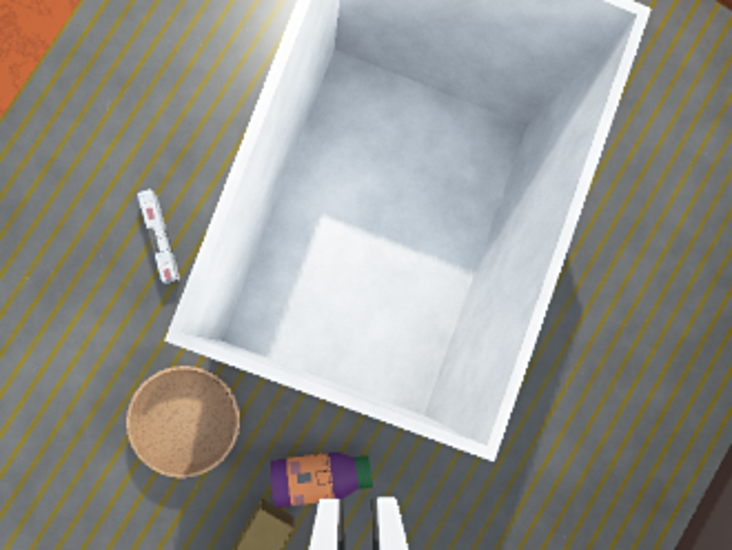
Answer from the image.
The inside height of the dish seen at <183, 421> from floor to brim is 2.6 cm.
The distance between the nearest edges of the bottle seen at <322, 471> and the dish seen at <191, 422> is 3.7 cm.
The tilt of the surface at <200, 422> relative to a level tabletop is 0°.
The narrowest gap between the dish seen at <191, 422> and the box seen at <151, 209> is 8.0 cm.
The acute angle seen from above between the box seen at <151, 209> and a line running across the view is 74°.
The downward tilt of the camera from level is 80°.
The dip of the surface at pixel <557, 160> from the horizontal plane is 90°.
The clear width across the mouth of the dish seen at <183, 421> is 9.5 cm.
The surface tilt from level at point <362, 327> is 0°.
